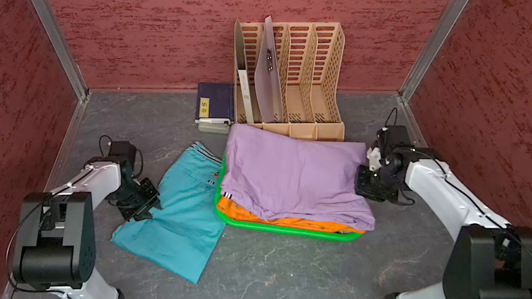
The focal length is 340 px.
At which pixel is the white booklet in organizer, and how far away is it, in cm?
(245, 94), 92.6 cm
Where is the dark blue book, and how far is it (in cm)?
(217, 98), 121.8 cm
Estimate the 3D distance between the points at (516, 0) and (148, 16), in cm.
95.1
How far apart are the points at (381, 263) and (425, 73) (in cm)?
66.8
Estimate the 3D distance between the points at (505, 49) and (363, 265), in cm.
63.6
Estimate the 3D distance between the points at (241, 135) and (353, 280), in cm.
45.5
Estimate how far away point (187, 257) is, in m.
0.843
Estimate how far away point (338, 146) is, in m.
0.930
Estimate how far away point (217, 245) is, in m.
0.872
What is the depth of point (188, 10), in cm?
101.2
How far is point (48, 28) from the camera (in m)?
1.030
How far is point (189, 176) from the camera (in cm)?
97.7
